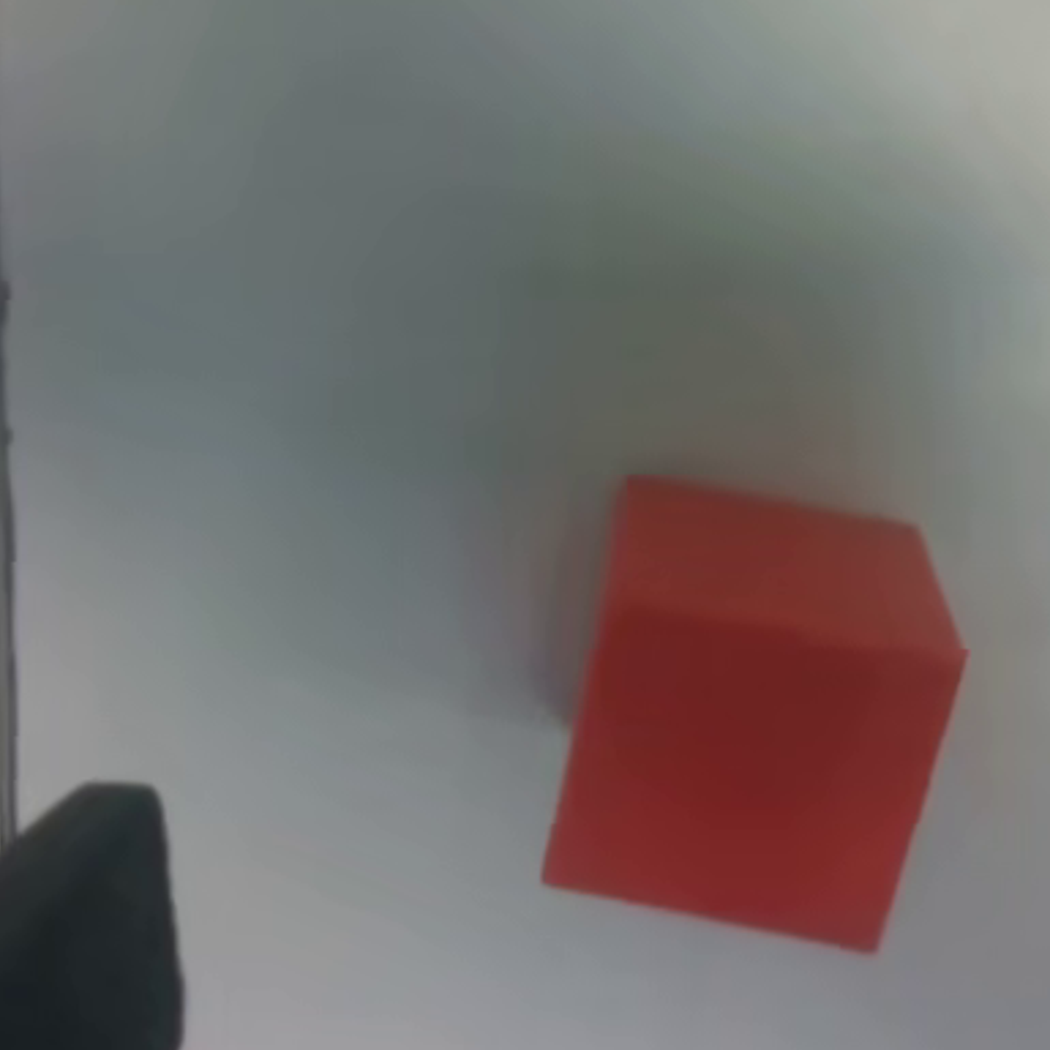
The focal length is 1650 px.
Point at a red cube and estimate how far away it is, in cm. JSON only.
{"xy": [759, 702], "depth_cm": 18.4}
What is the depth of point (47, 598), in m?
0.228
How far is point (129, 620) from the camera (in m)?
0.229
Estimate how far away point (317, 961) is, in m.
0.248
